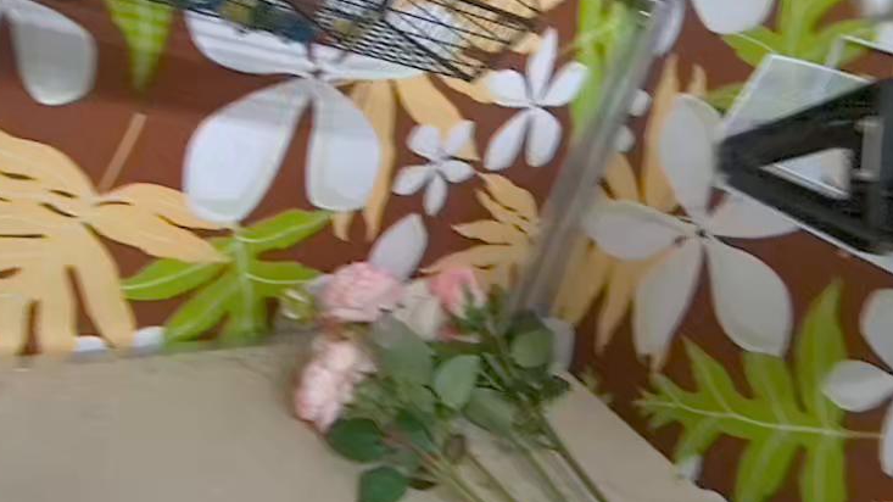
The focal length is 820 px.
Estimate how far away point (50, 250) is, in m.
0.576
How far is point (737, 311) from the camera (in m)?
0.821
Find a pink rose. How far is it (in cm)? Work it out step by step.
Pixel: (336, 369)
Edges: (300, 418), (353, 341)
Span in the image = √((353 − 300)² + (418 − 341)²) = 93 px
Physical span ≈ 6.6 cm
Depth = focal length × physical span / span in the image = 820 × 6.6 / 93 = 58.2 cm
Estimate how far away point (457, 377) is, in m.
0.708
